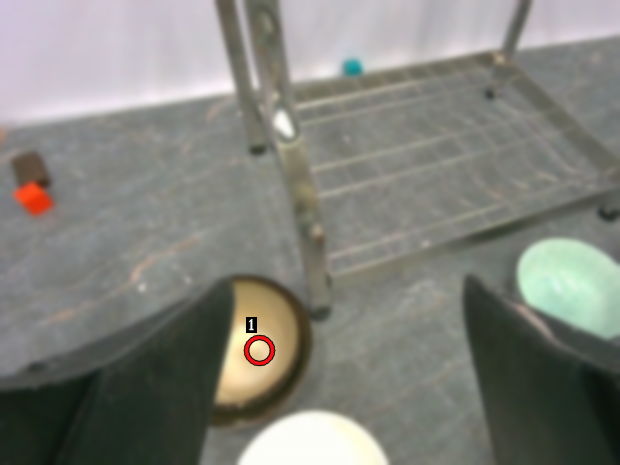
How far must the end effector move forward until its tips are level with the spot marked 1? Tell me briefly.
8.1 cm forward.

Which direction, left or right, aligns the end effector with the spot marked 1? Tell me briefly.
Should be left.

